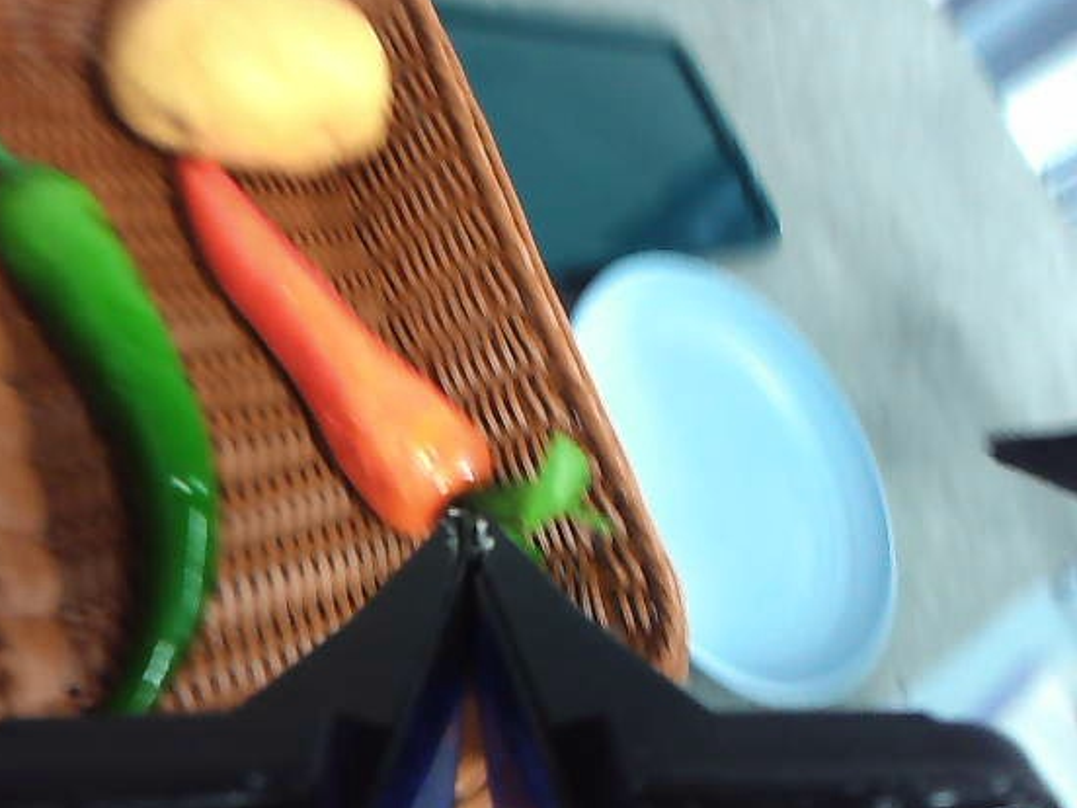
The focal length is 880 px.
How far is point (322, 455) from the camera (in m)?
0.293
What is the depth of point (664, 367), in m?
0.428
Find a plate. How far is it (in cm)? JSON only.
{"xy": [742, 440], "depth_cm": 43.7}
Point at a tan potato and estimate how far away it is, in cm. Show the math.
Position in the image: (244, 65)
Edge pixels: (104, 67), (387, 67)
Apparent size = 387 - 104 = 283 px
Real size ≈ 9.1 cm
Depth = focal length · real size / apparent size = 880 · 9.1 / 283 = 28.3 cm
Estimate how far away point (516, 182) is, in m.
0.421
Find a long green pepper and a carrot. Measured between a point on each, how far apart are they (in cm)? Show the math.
Long green pepper: at (61, 254), depth ≈ 24.0 cm
Carrot: at (400, 440), depth ≈ 26.7 cm
Gap across the image ≈ 10.3 cm
Depth gap = 26.7 - 24.0 = 2.7 cm
Total distance = √(gap across the image² + depth gap²) = √(10.3² + 2.7²) = 10.6 cm
